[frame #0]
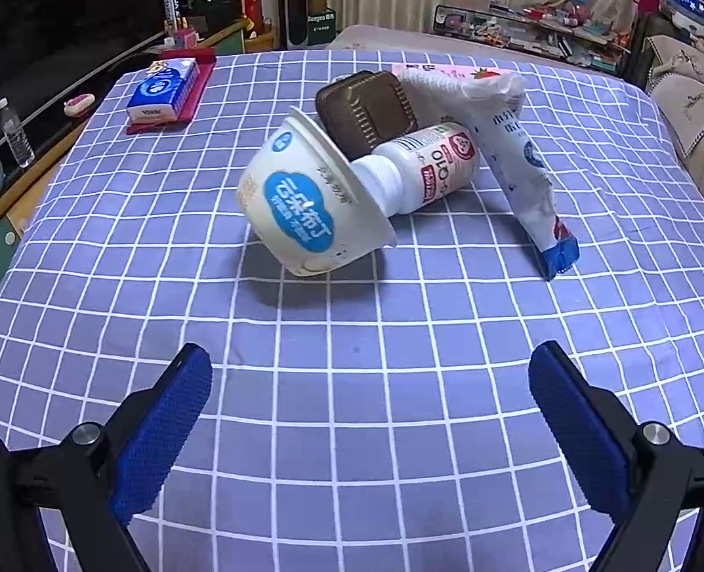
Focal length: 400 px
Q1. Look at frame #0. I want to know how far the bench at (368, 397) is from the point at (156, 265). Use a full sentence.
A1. The estimated distance from the point at (156, 265) to the bench at (368, 397) is 15.4 cm.

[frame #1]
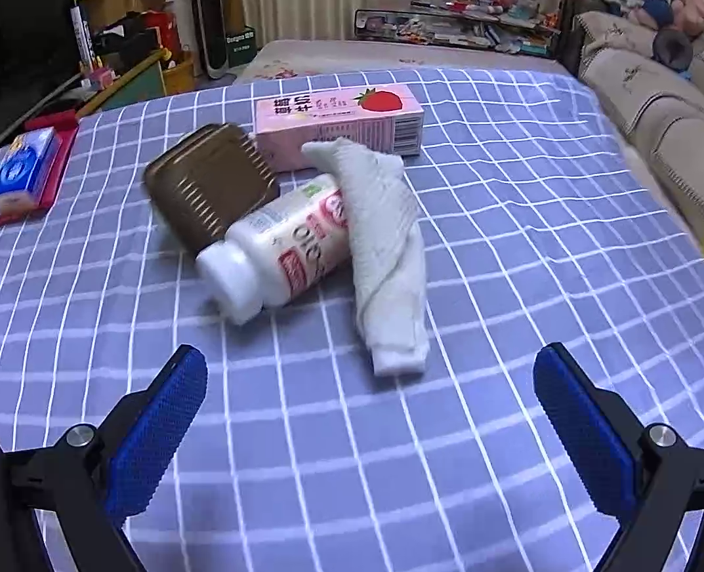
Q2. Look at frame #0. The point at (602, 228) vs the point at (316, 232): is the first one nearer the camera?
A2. no

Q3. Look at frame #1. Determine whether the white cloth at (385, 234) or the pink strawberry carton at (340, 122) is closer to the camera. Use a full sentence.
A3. Comparing the white cloth at (385, 234) and the pink strawberry carton at (340, 122), the smaller distance from the camera belongs to the white cloth.

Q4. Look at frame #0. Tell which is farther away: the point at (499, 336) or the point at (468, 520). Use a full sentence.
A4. Comparing how far the point at (499, 336) and the point at (468, 520) are from the camera, the farther is the point at (499, 336).

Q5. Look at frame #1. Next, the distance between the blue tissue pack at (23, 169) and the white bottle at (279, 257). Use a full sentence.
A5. The blue tissue pack at (23, 169) and the white bottle at (279, 257) are 27.3 cm apart.

